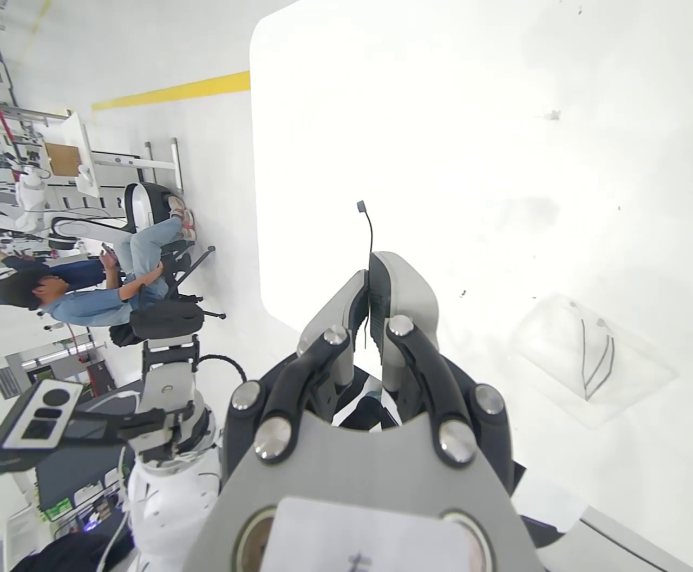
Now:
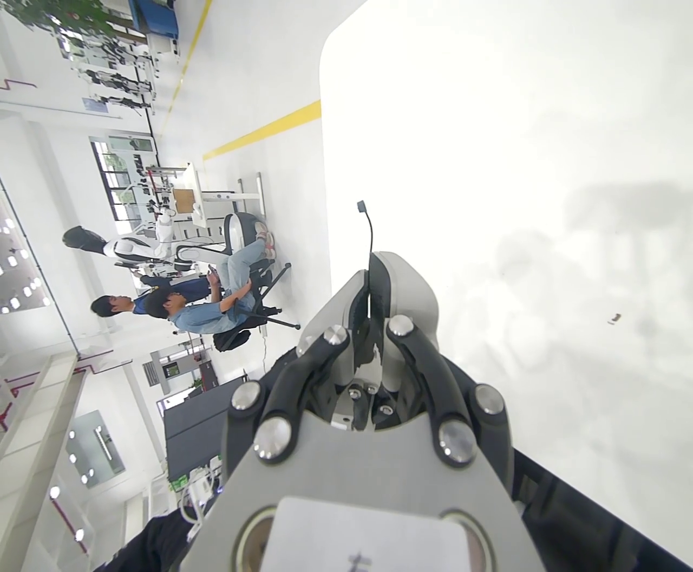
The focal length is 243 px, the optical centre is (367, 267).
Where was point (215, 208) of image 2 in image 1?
[111, 174]
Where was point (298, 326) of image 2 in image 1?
[222, 315]
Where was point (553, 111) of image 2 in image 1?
[432, 143]
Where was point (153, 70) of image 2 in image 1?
out of view
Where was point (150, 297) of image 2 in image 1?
[10, 282]
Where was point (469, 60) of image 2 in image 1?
[380, 88]
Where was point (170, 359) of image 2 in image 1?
[39, 363]
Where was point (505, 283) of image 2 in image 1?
hidden
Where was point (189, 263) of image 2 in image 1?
[72, 240]
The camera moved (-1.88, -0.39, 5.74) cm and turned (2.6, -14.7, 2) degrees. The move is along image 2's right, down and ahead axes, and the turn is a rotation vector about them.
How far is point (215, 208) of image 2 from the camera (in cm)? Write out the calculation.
Same point in image 1: (111, 174)
Lens distortion: small
Without the rotation = (111, 174) rotated by (-2.6, 14.7, -2) degrees = (217, 209)
Parallax in x = 217 − 215 = 2 px, too small to triangulate
Depth by eye ≈ 304.5 cm
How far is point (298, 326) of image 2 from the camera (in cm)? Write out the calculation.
Same point in image 1: (222, 315)
Lens distortion: small
Without the rotation = (222, 315) rotated by (-2.6, 14.7, -2) degrees = (297, 324)
Parallax in y = 324 − 326 = -2 px, too small to triangulate
Depth by eye ≈ 251.2 cm
